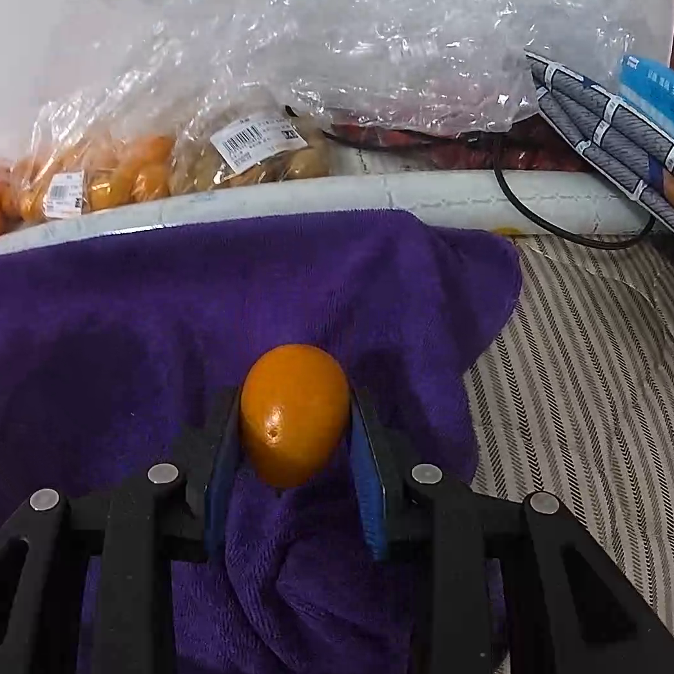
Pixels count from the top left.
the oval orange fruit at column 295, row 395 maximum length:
4.0 cm
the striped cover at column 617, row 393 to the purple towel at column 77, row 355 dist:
26.7 cm
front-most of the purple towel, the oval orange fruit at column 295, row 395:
The oval orange fruit
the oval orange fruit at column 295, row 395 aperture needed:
2.9 cm
